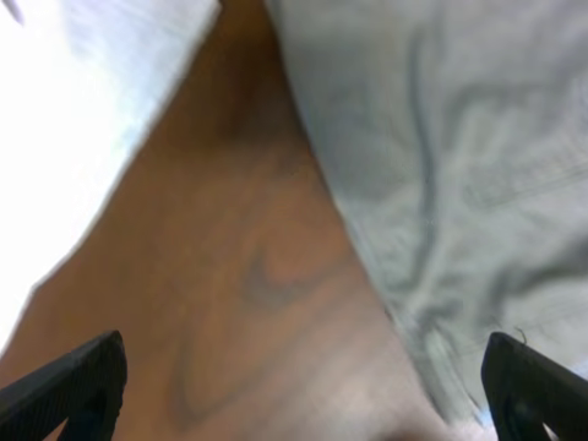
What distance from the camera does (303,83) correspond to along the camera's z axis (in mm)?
234

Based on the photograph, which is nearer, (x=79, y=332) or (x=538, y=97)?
(x=538, y=97)

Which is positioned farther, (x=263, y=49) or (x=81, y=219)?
(x=81, y=219)

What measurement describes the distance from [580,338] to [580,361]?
0.039 feet

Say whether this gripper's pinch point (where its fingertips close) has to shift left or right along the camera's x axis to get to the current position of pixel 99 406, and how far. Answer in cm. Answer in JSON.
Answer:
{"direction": "left", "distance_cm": 4.4}

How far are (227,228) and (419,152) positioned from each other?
0.398 feet

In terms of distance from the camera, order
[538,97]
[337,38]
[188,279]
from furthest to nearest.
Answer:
[188,279], [337,38], [538,97]

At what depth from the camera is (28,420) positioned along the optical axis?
64 millimetres

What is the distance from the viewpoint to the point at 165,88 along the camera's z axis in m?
0.248

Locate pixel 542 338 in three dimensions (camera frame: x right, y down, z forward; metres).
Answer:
(0.125, 0.059, 0.195)

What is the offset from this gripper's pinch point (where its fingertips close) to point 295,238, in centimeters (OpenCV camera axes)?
(-0.1, -2.4, 14.3)

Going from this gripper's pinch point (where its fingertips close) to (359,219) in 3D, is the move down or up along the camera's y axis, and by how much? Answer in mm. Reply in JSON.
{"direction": "up", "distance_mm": 35}

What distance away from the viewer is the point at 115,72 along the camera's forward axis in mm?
253

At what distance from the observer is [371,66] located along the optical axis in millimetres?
227

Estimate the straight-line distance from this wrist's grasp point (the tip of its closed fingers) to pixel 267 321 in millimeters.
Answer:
151

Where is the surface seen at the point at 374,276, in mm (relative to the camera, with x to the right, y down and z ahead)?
(47, 32, 231)

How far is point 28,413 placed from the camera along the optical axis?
0.064 m

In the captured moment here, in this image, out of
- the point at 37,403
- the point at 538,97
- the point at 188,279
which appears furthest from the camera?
the point at 188,279

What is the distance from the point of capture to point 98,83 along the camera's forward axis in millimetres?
255

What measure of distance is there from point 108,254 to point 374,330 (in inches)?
6.87

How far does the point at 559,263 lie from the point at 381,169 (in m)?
0.102

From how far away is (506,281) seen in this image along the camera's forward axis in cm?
20.6

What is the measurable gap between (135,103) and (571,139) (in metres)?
0.248

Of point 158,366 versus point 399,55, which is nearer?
point 399,55

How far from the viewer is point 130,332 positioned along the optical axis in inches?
10.17

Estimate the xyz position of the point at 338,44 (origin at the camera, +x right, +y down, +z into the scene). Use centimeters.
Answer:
(2.6, -10.2, 23.0)

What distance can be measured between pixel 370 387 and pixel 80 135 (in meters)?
0.241
